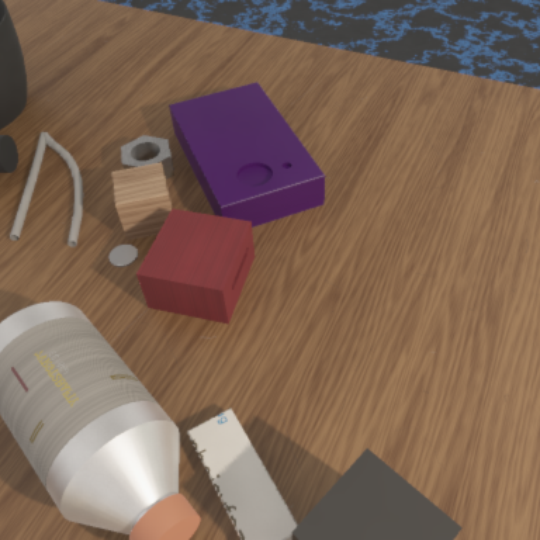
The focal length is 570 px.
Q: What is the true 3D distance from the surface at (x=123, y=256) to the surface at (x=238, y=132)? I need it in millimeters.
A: 137 millimeters
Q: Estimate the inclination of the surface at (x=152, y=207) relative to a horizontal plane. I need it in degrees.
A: 90 degrees
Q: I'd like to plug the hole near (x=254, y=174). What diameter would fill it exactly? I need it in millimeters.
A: 27 millimeters
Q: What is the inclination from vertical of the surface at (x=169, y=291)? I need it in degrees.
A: 0 degrees
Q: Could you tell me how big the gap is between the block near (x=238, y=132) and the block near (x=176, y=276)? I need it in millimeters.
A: 15 millimeters
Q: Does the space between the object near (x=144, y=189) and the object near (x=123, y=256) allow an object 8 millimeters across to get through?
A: no
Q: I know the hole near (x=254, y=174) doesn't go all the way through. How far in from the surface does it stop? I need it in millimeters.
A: 4 millimeters
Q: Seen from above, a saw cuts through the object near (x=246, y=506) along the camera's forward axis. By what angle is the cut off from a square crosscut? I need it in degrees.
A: 61 degrees
